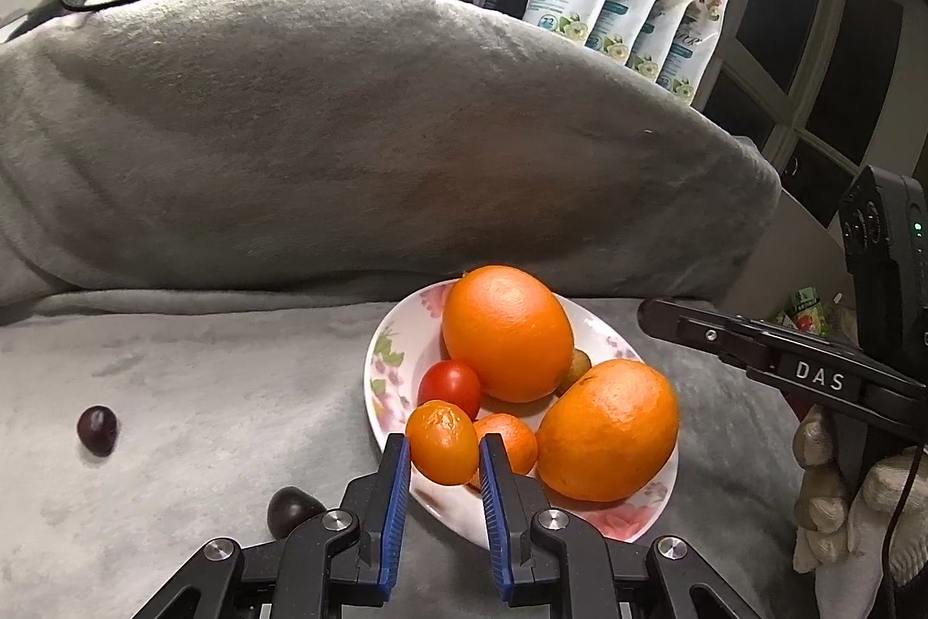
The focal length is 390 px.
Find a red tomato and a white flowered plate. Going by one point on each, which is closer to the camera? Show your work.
Red tomato: pixel (450, 382), depth: about 18.1 cm
White flowered plate: pixel (404, 347), depth: about 20.5 cm
Compare the depths: 18.1 < 20.5
Answer: red tomato
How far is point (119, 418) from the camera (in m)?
0.15
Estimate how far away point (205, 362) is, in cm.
18.9
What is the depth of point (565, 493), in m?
0.17
